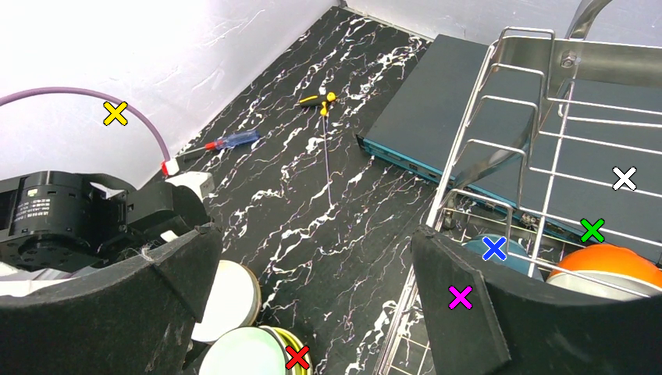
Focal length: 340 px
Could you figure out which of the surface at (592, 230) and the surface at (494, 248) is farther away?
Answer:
the surface at (592, 230)
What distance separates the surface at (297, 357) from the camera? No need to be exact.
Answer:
roughly 43 cm
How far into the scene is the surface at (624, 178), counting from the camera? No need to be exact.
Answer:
roughly 47 cm
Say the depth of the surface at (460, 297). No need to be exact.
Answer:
roughly 9 cm
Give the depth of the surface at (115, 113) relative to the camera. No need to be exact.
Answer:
roughly 63 cm
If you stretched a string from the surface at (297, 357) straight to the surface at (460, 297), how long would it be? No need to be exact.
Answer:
roughly 39 cm
